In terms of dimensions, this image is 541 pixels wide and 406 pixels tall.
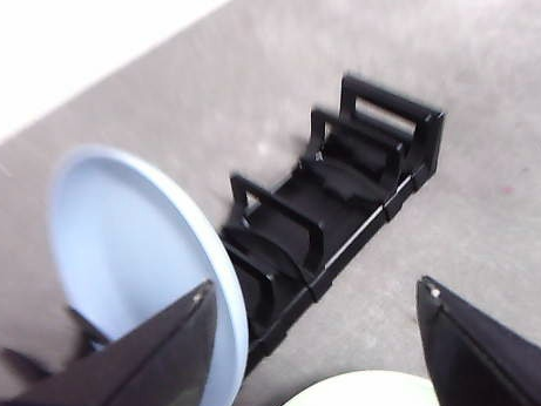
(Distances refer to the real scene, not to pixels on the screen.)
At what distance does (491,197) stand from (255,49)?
0.398 m

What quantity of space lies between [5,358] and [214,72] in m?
0.453

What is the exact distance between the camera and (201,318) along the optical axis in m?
0.116

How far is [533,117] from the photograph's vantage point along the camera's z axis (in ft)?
1.940

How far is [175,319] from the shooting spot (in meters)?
0.108

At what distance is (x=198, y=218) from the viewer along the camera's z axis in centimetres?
31.6

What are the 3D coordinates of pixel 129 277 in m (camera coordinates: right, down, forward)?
(-0.107, 0.057, 0.424)

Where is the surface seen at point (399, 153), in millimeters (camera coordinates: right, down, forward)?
(118, -46, 478)

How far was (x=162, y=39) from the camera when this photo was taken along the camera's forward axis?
79.8 cm

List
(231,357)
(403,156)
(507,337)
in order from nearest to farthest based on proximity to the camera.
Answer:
(507,337) < (231,357) < (403,156)

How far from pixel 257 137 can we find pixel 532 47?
0.392m

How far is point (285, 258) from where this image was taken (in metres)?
0.476

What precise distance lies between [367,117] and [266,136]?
0.418ft

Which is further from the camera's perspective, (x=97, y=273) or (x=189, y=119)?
(x=189, y=119)

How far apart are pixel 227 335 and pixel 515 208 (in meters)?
0.326

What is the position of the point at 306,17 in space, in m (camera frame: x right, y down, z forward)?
(0.055, -0.282, 0.798)

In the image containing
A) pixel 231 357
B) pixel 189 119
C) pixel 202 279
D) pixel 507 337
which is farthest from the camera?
pixel 189 119

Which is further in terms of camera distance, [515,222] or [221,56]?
[221,56]

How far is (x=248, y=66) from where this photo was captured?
0.729 m

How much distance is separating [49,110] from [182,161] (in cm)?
21.3

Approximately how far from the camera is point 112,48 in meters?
0.746

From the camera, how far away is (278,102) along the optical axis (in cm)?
67.0

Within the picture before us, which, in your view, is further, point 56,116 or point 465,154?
point 56,116
